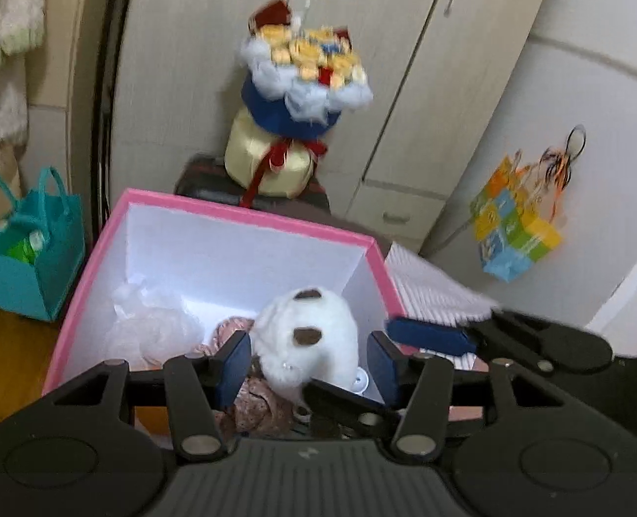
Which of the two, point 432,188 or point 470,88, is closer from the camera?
point 470,88

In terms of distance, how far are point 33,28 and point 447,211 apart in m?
1.375

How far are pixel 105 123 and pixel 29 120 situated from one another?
0.278m

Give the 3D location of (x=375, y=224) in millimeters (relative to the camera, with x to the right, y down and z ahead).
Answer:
(186, -111, 1195)

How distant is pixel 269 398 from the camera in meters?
0.222

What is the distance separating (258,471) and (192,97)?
884 millimetres

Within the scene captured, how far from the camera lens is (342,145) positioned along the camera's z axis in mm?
971

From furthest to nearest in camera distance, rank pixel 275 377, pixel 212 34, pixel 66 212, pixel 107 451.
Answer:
pixel 66 212 → pixel 212 34 → pixel 275 377 → pixel 107 451

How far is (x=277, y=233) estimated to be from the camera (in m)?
0.286

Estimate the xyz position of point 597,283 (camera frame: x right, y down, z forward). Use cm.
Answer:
(61.6, 5.7, 63.5)

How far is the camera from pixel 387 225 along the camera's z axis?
1.214 meters

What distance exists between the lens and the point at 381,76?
854mm

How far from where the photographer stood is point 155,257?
0.930ft

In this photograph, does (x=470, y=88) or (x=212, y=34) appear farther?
(x=470, y=88)

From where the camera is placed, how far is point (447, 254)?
3.961 feet

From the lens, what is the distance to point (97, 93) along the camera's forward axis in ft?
1.718

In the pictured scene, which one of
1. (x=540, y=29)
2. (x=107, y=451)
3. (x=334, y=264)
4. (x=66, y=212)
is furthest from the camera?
(x=540, y=29)

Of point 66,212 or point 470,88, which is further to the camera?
point 470,88

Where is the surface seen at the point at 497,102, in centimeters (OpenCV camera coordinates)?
(56.0, -48.0, 96.9)

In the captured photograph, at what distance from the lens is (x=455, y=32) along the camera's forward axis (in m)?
0.797

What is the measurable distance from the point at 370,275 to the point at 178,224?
0.515 feet

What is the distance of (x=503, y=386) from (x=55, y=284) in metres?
0.927

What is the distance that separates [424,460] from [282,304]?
17.7 centimetres
